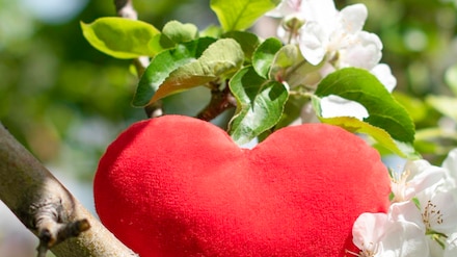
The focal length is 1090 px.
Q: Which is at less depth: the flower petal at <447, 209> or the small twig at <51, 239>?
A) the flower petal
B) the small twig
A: B
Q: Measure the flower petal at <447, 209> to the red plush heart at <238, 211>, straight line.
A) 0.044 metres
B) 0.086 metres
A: B
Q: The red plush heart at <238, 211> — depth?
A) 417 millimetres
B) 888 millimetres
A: A
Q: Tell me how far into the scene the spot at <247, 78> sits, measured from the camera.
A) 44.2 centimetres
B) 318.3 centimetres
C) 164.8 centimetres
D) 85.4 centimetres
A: A
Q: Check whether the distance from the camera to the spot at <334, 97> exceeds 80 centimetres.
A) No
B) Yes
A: A
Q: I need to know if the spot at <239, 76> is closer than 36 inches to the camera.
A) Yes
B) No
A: A
